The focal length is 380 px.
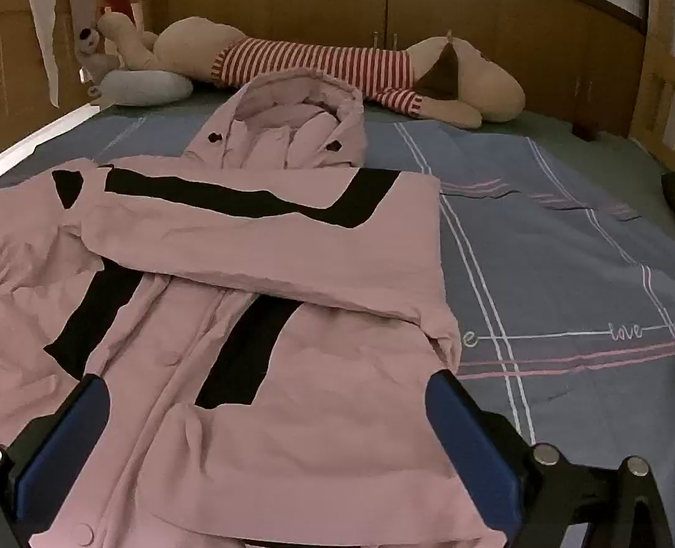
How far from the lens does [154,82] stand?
0.835 m

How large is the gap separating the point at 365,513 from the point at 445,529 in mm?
40

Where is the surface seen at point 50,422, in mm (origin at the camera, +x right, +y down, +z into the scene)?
(-66, 37, 67)

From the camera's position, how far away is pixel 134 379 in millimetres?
241

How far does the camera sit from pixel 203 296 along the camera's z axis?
1.060 ft

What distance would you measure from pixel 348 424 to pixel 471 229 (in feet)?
1.187

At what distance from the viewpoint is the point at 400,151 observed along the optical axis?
0.693 meters

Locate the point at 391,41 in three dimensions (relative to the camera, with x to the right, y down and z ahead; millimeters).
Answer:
(208, -751, 1084)

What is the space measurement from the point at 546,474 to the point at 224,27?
1189mm

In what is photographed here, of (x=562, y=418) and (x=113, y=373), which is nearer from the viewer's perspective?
(x=113, y=373)

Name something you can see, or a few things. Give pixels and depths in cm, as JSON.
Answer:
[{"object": "red-and-white striped shirt", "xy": [336, 62], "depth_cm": 88.7}, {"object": "pink hooded coat", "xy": [249, 298], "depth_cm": 31.8}, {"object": "bed", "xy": [585, 267], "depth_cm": 45.0}, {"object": "pale grey pillow", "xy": [144, 87], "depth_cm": 82.9}]

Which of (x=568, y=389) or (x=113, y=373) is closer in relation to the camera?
(x=113, y=373)

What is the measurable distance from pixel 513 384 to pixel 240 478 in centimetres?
24.7

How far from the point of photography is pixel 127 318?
0.289 m

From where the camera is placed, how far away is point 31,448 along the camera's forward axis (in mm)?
57

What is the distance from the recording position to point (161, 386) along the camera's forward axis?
9.41 inches

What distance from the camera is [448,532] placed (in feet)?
0.475

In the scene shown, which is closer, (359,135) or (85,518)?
(85,518)
